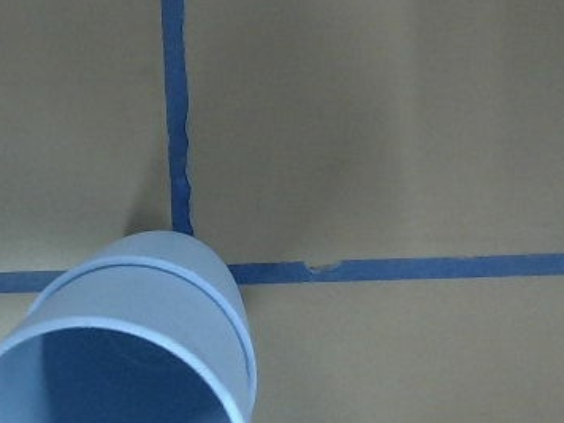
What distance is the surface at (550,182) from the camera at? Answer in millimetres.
approx. 327 mm
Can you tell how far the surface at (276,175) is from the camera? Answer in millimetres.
approx. 323 mm
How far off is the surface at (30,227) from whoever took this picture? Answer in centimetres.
approx. 32.4 cm
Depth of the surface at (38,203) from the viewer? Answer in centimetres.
approx. 32.2 cm
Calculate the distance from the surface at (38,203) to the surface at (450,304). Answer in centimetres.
approx. 19.0 cm
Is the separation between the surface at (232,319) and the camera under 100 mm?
no
